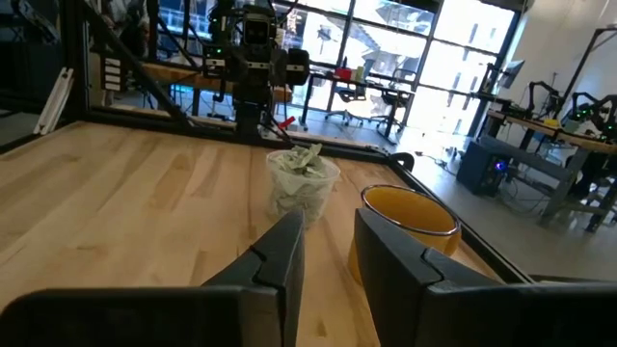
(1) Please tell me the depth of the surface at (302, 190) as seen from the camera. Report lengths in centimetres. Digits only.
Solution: 41.5
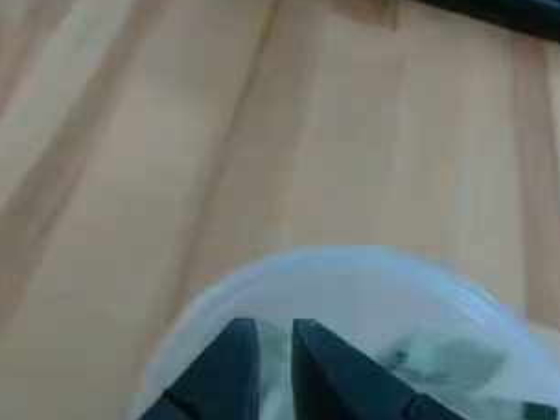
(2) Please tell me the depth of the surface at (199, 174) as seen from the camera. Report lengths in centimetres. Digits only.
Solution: 26.3
